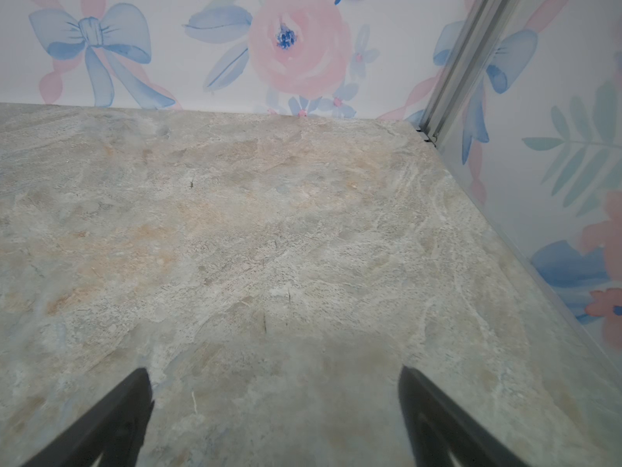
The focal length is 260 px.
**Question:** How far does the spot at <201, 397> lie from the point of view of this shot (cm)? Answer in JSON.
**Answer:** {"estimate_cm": 14.6}

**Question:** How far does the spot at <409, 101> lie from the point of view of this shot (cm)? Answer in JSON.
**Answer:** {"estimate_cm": 44.8}

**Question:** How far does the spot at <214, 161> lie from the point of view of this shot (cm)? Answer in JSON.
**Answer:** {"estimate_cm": 29.1}

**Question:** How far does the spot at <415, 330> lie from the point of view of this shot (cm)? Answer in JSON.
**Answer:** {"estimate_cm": 20.1}

